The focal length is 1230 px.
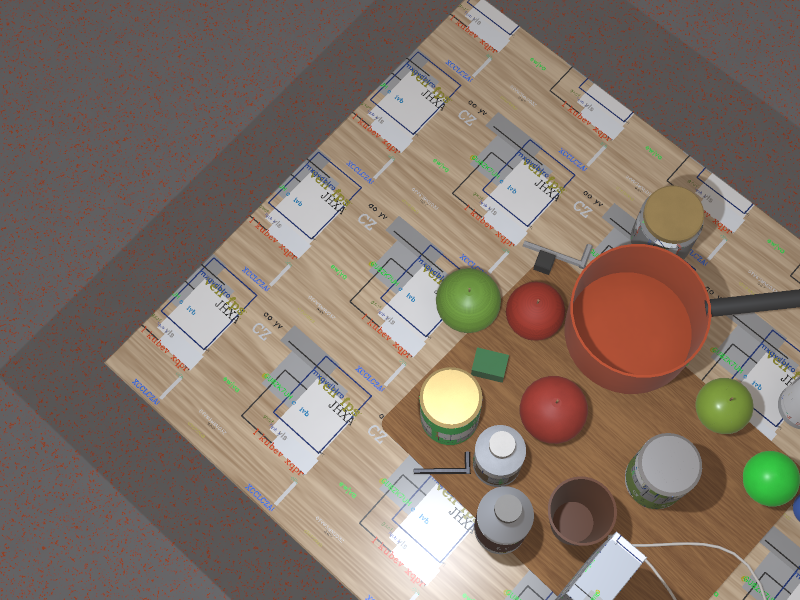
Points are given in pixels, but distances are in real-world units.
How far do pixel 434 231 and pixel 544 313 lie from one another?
0.204m

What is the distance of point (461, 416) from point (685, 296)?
34.7cm

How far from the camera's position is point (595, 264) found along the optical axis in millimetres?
1531

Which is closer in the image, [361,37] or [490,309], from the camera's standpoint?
[490,309]

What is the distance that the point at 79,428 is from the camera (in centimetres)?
221.2

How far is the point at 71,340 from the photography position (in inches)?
89.07

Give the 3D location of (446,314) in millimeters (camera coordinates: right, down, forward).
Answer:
(58, 18, 1539)

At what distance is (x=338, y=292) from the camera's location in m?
1.613

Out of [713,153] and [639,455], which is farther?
[713,153]

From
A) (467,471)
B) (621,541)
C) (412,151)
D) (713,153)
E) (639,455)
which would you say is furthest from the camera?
(713,153)

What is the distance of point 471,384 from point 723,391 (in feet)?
1.018

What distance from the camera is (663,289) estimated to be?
1.597 meters

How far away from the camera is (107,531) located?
7.067ft

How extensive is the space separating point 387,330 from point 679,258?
1.245 feet

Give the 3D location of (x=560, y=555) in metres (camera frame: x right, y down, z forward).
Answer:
(0.195, 0.311, 1.501)

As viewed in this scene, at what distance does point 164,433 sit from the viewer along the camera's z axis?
2.205 meters

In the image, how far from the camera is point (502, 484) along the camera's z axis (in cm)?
151.3

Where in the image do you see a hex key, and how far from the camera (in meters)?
(447, 470), 1.529 meters
